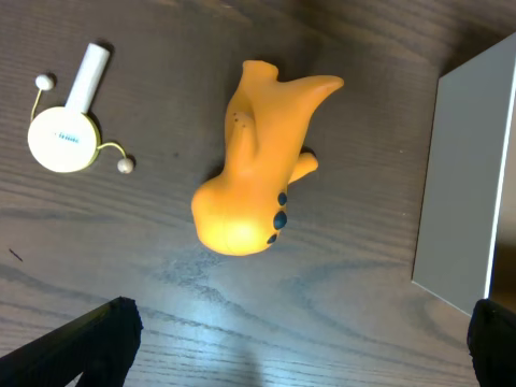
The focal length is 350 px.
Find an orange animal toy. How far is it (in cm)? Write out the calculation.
Pixel: (240, 199)
Opposite edges: (227, 254), (293, 80)
Span in the image = sqrt((293 - 227)^2 + (254 - 80)^2) = 186 px
Actual span: about 13.0 cm
Depth = focal length * actual span / span in the image = 350 * 13.0 / 186 = 24.5 cm
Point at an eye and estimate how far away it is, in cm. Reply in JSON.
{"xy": [281, 216], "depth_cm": 24.3}
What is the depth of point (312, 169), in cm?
28.7
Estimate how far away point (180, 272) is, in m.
0.290
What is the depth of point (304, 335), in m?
0.305
